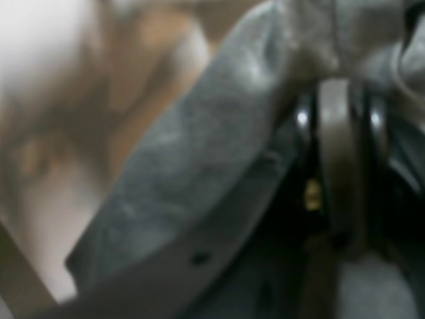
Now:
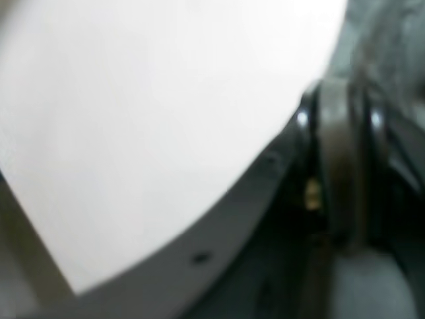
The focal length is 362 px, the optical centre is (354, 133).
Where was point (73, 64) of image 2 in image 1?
[25, 51]
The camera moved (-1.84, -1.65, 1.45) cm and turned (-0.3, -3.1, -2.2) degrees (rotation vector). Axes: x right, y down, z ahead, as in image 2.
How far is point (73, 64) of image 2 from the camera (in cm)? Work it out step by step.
Match in image 1: (25, 51)
Lens distortion: small
With the camera's turn undone = (25, 51) rotated by (0.3, 3.1, 2.2) degrees = (62, 41)
Shift in y = 41 - 64 = -23 px
Pixels from centre = 41 - 133 = -92 px
Depth = (focal length · move down - pixels from centre · move ahead) / shift = (362 · (-1.65) - (-92) · 1.45) / (-23) = (-597.3 - (-133.4)) / (-23) = -463.9 / (-23) = 20.2 cm
